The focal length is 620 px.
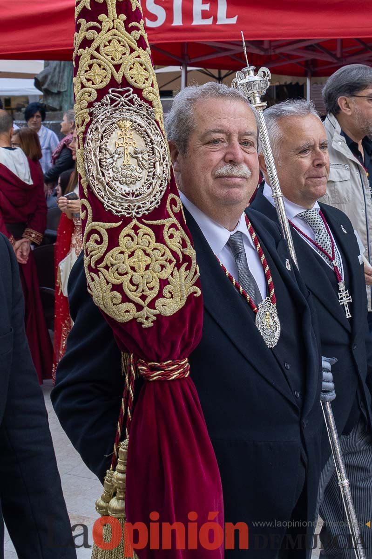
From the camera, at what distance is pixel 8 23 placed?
377 cm

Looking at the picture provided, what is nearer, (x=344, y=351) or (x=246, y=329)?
(x=246, y=329)

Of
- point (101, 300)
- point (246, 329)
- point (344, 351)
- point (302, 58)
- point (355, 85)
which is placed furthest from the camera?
point (302, 58)

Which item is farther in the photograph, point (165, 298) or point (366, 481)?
point (366, 481)

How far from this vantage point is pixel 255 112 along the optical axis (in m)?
1.94

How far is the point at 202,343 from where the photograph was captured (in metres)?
1.57

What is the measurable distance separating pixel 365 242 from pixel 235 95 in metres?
1.73

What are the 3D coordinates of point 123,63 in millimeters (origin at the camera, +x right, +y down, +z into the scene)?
(-140, -483, 1388)

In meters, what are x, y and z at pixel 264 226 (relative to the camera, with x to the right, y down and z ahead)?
(0.27, -0.18, 2.10)

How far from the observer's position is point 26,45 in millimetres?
3770

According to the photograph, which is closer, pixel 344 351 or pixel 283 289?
pixel 283 289

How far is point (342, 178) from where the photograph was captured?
3.22m

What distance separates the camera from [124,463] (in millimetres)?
1421

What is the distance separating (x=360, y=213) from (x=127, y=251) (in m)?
2.17

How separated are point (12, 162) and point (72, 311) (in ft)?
11.7

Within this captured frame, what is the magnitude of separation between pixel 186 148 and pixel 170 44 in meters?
5.14

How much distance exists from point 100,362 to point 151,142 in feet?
1.84

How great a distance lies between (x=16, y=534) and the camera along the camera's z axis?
1.34 meters

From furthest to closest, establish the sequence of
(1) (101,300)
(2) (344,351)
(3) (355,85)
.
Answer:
(3) (355,85)
(2) (344,351)
(1) (101,300)

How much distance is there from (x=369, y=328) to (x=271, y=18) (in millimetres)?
1822

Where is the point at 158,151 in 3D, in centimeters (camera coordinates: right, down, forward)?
(-6, -30, 143)

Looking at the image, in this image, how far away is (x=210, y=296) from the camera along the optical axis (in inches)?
63.5

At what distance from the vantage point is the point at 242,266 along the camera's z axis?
181cm
